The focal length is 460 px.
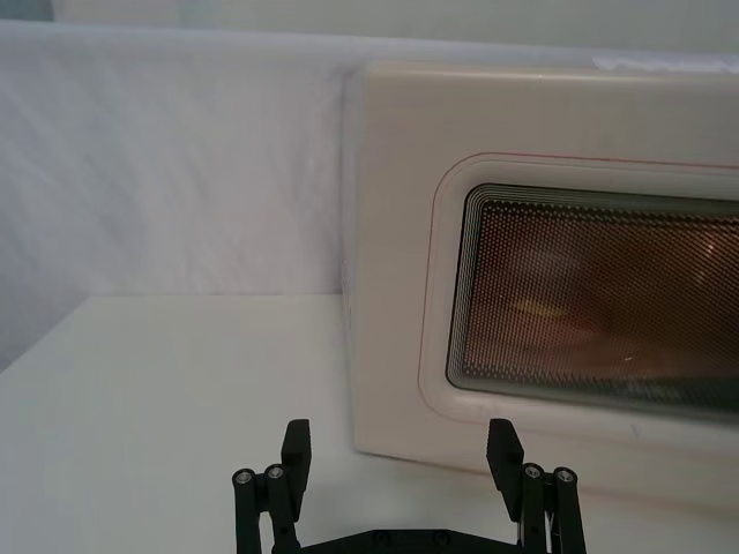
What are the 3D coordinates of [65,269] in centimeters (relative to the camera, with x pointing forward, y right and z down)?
(51.8, -35.2, -0.8)

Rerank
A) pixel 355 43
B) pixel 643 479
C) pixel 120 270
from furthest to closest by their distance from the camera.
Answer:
pixel 120 270 > pixel 355 43 > pixel 643 479

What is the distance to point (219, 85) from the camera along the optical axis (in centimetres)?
46.6

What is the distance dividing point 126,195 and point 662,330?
0.51 m

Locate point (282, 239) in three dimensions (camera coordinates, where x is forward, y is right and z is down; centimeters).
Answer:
(53.8, -10.7, -4.4)

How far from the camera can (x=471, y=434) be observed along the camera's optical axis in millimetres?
299

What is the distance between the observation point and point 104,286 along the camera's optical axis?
0.53m

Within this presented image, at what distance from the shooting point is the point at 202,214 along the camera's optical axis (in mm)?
515

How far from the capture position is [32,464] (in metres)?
0.29

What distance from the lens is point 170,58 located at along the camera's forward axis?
451 millimetres

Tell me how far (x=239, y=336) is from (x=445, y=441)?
245mm

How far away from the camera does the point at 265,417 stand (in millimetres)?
345

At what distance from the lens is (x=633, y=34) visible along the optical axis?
0.61 meters

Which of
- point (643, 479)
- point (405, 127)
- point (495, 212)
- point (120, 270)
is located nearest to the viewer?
point (405, 127)

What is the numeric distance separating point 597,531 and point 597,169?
20.3 centimetres

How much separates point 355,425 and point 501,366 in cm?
9.8

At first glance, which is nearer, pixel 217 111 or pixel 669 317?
pixel 669 317

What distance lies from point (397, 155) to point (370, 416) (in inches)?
6.24

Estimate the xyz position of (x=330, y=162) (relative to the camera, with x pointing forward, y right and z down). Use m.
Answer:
(0.510, -0.048, -0.128)

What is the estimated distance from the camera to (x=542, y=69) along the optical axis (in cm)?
22.4

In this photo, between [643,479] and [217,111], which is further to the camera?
[217,111]

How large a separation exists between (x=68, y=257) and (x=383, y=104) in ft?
1.52
